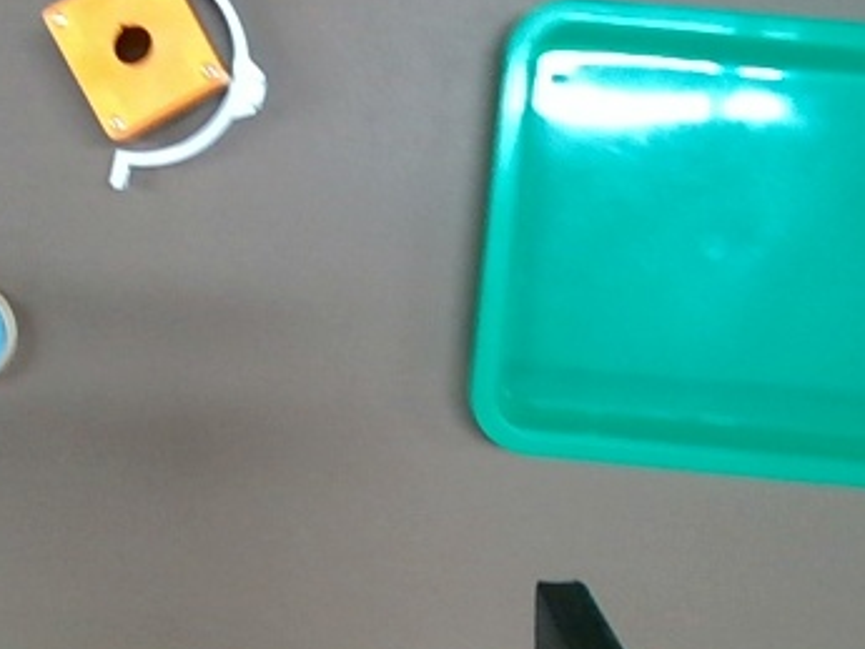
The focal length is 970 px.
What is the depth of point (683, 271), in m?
0.578
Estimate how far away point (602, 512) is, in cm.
59.3
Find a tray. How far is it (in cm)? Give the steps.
Pixel: (778, 256)
Edge pixels: (763, 474), (806, 20)
Size in pixels = sqrt((806 - 763)**2 + (474 - 20)**2) = 456 px
Actual size ~ 26.1 cm
Distance from the camera = focal length * actual size / size in pixels = 970 * 26.1 / 456 = 55.5 cm
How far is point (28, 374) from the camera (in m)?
0.600
